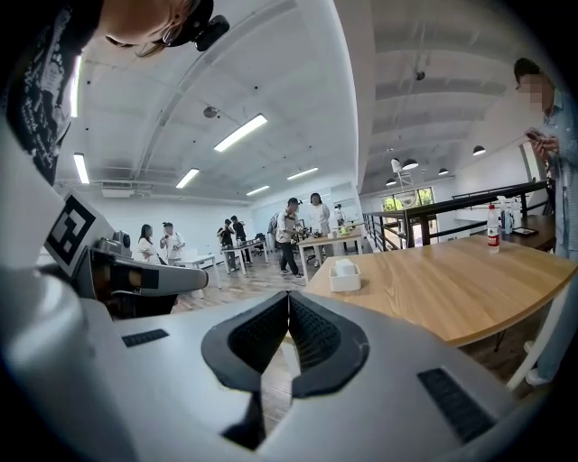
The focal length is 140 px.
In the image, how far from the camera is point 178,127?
2076mm

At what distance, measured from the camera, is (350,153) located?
4.904 metres

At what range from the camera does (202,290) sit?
2643 mm

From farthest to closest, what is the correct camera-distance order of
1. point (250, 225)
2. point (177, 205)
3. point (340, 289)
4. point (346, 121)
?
point (250, 225) → point (177, 205) → point (346, 121) → point (340, 289)

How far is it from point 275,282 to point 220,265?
346.6 centimetres

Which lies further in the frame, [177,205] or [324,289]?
[177,205]

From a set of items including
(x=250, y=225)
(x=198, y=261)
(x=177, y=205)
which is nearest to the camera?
(x=198, y=261)

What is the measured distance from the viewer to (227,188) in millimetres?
5594

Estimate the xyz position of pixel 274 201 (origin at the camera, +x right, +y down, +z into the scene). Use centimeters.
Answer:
(-72.0, -112.6, 592.5)

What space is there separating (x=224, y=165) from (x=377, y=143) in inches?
216.35

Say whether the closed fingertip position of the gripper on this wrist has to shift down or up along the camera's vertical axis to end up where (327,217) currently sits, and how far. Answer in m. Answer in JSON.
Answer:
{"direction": "up", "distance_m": 0.274}

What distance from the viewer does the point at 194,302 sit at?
2038mm

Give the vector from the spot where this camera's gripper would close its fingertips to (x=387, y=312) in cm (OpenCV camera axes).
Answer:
(28.7, 19.3, 19.8)

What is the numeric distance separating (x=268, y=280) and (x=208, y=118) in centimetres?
376.1

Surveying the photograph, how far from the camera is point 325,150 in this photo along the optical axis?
15.090 feet

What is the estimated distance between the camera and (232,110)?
2.202m

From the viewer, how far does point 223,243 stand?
400.0cm

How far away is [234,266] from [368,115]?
474.3 centimetres

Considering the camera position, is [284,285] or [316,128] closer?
[284,285]

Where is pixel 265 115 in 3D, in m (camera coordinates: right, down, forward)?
(-0.560, -2.571, 2.585)

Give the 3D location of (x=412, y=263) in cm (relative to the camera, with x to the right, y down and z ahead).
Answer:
(60.9, 18.4, 53.7)

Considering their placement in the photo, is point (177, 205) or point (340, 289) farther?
point (177, 205)

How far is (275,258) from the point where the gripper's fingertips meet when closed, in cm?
481.3

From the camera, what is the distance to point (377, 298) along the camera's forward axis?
0.389 m

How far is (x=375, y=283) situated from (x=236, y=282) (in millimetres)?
3116

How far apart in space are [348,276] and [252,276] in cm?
317.3

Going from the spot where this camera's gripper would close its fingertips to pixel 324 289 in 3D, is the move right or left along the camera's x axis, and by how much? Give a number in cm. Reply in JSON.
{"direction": "right", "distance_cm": 15.5}
